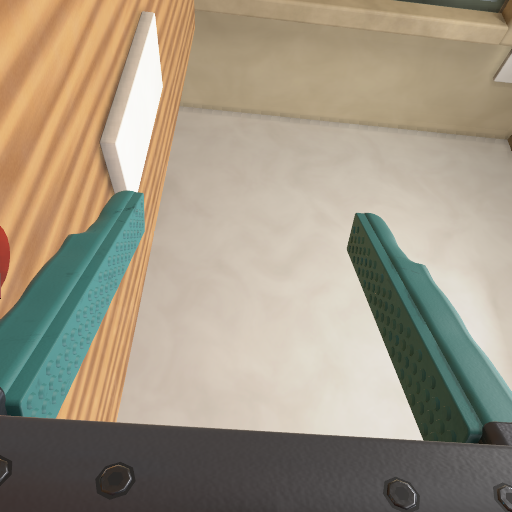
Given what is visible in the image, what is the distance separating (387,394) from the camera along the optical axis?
2.224 metres

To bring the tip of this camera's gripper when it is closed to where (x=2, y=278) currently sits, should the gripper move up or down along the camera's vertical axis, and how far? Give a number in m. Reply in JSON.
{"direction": "down", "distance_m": 0.020}

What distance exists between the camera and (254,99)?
10.296 feet

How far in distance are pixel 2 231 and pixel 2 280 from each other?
0.53 inches

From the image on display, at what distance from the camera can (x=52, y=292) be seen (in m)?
0.101

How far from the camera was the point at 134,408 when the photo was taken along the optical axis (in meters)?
2.072

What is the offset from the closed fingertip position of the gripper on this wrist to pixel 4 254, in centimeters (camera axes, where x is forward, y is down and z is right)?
(-5.1, 1.3, -6.6)

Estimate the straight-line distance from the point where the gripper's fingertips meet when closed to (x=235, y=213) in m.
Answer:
2.590

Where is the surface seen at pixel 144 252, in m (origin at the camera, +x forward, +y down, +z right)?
(1.170, -0.010, -0.306)

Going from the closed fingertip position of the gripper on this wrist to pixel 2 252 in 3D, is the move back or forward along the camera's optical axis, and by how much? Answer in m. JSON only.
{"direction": "back", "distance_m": 0.052}

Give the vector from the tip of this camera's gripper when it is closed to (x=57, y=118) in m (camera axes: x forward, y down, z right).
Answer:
(0.380, -0.163, -0.252)

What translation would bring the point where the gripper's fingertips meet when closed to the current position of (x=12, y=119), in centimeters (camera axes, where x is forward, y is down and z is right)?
(27.3, -12.8, -24.9)

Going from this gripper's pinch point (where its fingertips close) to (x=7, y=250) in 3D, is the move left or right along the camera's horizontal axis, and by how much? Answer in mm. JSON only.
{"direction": "left", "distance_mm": 66}

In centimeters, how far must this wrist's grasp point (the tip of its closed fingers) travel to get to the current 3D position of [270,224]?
256.3

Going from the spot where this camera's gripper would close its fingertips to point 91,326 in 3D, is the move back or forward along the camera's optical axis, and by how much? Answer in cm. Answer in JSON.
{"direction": "back", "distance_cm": 5.7}

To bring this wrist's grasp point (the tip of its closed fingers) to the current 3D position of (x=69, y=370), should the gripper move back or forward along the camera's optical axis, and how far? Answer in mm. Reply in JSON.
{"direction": "back", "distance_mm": 72}

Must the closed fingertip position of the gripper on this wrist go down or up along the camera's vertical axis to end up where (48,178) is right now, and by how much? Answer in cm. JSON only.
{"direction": "up", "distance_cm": 8.4}

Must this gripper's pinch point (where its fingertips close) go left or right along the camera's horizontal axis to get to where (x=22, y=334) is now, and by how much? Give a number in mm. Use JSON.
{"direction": "left", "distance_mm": 45}
